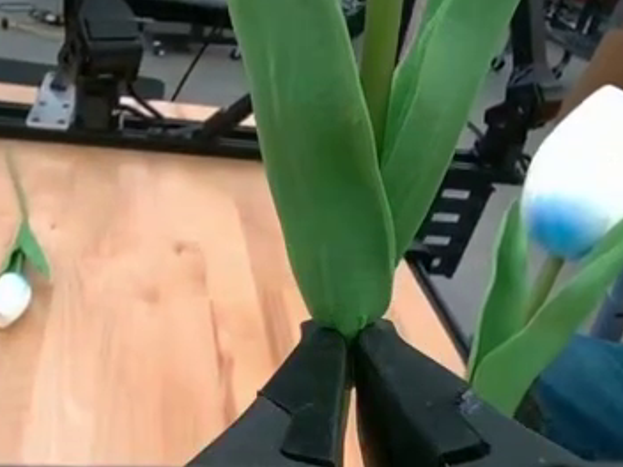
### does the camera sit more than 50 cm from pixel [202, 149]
Yes

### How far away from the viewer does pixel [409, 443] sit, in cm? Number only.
6.7

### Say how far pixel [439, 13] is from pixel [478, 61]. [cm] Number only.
1.2

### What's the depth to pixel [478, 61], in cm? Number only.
11.1

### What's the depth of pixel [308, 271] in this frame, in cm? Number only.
10.8

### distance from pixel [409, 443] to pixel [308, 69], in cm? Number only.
6.2

